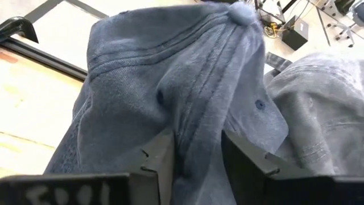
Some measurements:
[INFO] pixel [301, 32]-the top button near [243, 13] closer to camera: top button near [243, 13]
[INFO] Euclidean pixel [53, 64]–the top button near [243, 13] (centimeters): 39.5
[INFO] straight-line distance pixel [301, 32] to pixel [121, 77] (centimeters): 290.2
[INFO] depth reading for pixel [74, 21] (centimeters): 146.5
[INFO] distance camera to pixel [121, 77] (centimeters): 11.5
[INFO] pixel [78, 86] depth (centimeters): 38.3
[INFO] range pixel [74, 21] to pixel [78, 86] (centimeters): 141.1
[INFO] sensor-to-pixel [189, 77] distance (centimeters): 10.5
